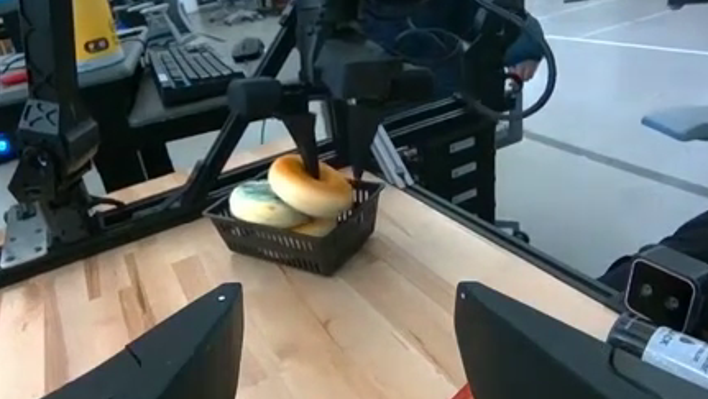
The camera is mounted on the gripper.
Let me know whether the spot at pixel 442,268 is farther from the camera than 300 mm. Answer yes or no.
Yes

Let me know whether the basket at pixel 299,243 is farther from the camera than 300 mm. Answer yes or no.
Yes

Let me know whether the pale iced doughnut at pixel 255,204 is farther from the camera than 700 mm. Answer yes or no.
No

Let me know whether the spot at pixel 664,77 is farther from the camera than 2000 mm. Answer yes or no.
Yes

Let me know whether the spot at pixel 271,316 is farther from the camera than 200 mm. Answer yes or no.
Yes

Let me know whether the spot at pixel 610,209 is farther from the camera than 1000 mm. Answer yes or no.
Yes

